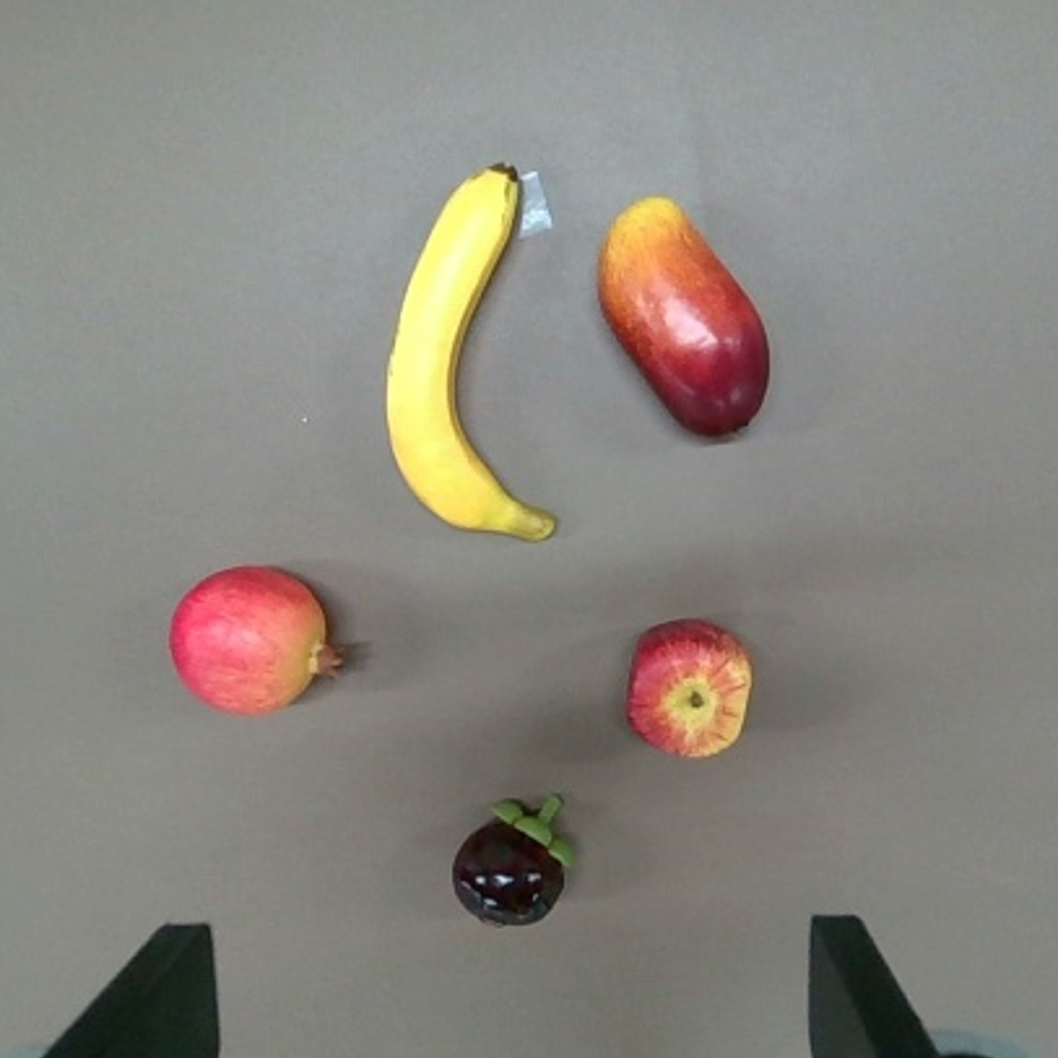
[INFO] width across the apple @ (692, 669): 6.0 centimetres
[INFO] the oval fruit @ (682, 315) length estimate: 11.5 centimetres
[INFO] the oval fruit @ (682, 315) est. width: 6.0 centimetres
